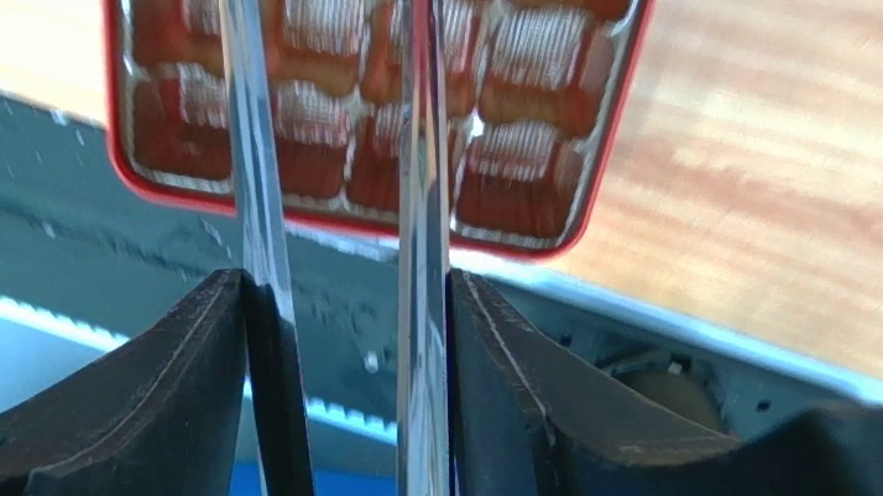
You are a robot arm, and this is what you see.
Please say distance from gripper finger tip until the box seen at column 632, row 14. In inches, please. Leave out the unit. 6.7
